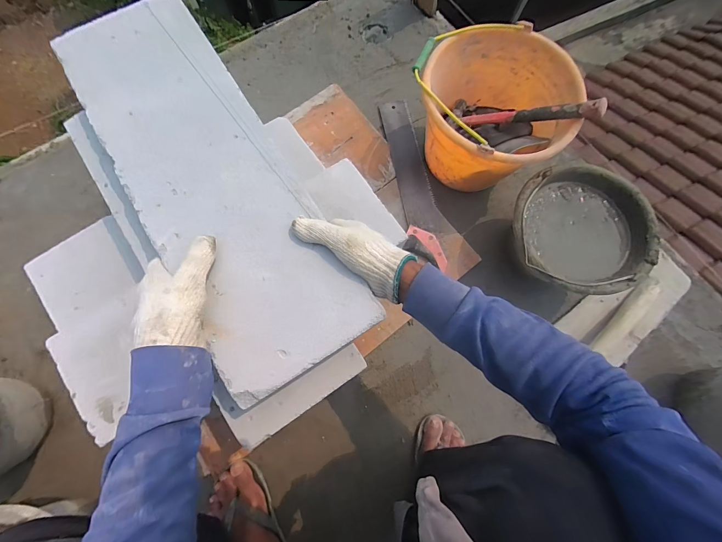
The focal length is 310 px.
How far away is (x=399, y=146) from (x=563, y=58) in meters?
0.35

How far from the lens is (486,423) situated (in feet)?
2.08

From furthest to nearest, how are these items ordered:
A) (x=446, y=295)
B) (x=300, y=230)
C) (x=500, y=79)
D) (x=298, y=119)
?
1. (x=298, y=119)
2. (x=500, y=79)
3. (x=300, y=230)
4. (x=446, y=295)

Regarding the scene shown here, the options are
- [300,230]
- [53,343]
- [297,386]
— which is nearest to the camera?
[300,230]

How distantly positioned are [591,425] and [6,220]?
111.4 centimetres

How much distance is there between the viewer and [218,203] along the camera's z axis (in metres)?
0.39

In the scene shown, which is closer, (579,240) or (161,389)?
(161,389)

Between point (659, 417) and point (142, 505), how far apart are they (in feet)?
1.40

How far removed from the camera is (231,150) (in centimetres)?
41.2

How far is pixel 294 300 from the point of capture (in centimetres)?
37.3

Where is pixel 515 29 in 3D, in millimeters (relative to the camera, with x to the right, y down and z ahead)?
(298, -466, 589)

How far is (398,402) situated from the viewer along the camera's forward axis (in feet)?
2.11

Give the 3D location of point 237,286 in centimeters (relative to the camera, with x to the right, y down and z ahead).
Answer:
(-15.0, 1.9, 37.1)

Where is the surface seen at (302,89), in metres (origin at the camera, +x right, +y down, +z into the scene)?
(-0.152, -0.468, 0.788)

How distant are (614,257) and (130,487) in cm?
78.5

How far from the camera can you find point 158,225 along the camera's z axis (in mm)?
385

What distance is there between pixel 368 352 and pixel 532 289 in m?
0.39

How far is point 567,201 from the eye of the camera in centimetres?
59.8

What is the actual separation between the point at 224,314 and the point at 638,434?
0.40 meters

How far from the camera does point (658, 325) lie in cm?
67.4

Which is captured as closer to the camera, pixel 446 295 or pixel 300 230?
pixel 446 295

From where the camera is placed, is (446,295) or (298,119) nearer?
(446,295)

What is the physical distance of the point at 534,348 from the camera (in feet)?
0.97
